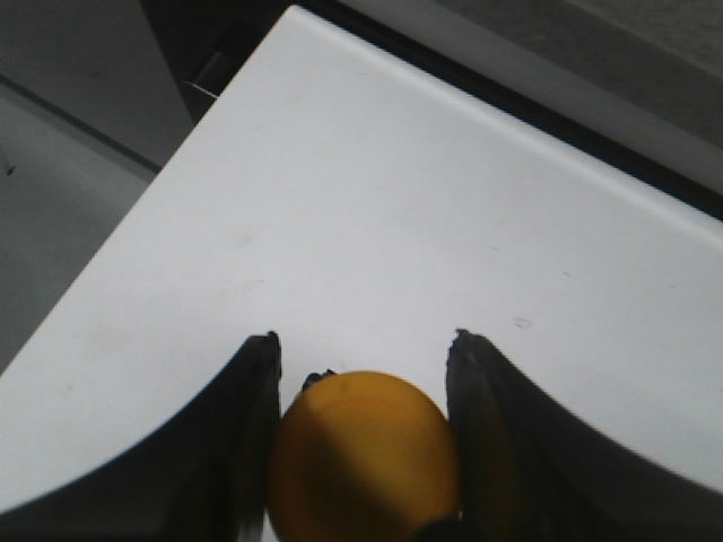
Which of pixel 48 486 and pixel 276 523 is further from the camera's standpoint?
pixel 48 486

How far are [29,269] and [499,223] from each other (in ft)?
3.38

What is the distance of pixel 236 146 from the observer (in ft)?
1.11

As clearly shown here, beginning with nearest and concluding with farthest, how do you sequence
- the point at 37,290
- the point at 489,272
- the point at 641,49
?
1. the point at 641,49
2. the point at 489,272
3. the point at 37,290

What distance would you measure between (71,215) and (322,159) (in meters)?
0.94

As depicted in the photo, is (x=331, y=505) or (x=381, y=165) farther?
(x=381, y=165)

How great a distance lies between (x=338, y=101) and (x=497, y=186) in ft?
0.37

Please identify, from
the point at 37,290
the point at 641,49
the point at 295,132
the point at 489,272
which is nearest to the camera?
the point at 641,49

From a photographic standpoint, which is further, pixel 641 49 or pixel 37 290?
pixel 37 290

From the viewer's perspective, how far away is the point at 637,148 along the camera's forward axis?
0.33 m

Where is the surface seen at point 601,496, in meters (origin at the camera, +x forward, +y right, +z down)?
(0.064, 0.027, 0.029)

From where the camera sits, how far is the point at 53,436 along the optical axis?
11.14 inches

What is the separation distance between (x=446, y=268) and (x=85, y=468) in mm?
215

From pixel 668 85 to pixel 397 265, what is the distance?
162 millimetres

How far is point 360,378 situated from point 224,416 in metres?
0.03

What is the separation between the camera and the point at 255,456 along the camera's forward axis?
0.319 ft

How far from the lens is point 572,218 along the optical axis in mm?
330

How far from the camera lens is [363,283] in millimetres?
314

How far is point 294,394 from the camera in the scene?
29.2 cm

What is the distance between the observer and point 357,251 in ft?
1.05

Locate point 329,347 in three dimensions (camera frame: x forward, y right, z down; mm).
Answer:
(301, -18, 55)

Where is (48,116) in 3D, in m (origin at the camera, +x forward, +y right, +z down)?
(1.169, -0.658, -0.270)

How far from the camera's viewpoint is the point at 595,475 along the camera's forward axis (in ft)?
0.23
